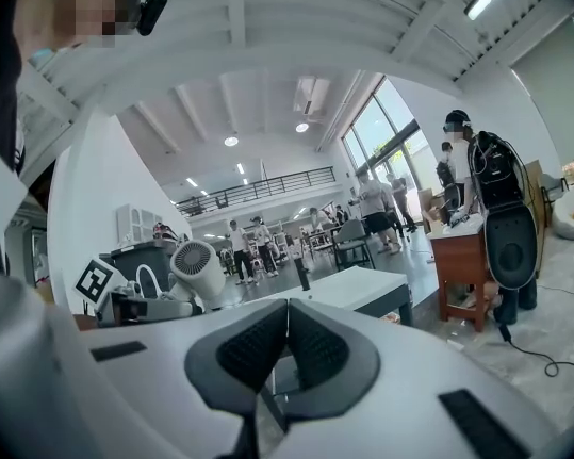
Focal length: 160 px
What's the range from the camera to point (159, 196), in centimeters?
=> About 307.5 centimeters.
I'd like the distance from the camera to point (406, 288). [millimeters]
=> Its depth is about 537 millimeters.
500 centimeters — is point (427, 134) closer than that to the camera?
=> Yes.
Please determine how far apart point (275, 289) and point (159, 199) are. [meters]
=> Around 3.157 meters, point to point.
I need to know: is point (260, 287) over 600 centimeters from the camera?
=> No.
